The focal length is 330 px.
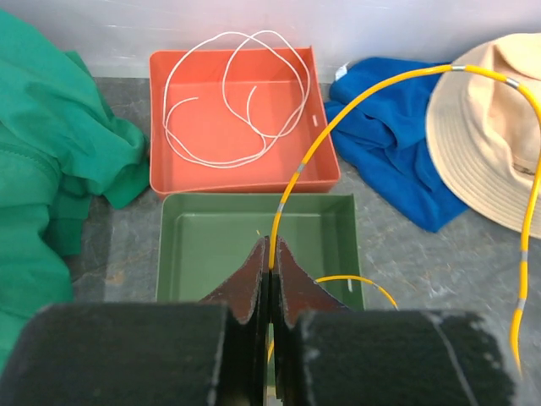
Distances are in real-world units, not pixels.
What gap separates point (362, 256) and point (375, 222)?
48 millimetres

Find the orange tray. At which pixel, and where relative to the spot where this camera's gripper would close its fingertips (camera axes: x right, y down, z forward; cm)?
(245, 176), offset (-3.5, -5.3, 25.9)

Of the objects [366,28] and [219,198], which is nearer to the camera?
[219,198]

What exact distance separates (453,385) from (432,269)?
417 millimetres

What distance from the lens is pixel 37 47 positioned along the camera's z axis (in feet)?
0.96

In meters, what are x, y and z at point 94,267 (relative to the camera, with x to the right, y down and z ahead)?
(-0.195, 0.068, 0.353)

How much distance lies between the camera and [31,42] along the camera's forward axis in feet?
0.95

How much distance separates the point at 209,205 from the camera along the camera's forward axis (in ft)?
1.20

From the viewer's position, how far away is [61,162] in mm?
304

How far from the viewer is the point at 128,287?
1.155 feet

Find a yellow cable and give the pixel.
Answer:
(372, 89)

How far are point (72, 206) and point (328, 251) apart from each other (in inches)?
11.17

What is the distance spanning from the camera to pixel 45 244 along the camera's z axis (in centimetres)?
26.7

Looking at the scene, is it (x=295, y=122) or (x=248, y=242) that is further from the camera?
(x=295, y=122)

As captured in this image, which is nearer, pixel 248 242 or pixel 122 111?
pixel 248 242

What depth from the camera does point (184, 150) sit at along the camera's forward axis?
40.7cm

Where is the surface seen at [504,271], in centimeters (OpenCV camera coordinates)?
(28.8, 8.4, 41.2)

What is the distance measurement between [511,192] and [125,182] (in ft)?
1.44

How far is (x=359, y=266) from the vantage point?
12.64 inches

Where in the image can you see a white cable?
(228, 93)
